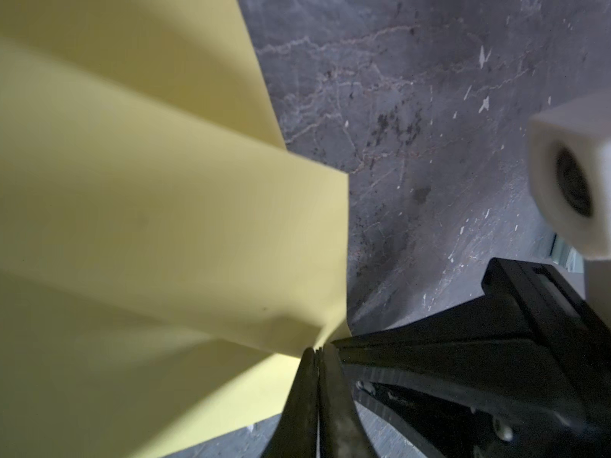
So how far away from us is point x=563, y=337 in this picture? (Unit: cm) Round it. ~8 cm
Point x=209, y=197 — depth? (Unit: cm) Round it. ~7 cm
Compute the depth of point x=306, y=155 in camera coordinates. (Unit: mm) ~81 mm
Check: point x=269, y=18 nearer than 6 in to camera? Yes
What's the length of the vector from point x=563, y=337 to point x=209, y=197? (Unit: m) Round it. ~0.12 m
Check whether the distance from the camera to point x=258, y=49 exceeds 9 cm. No
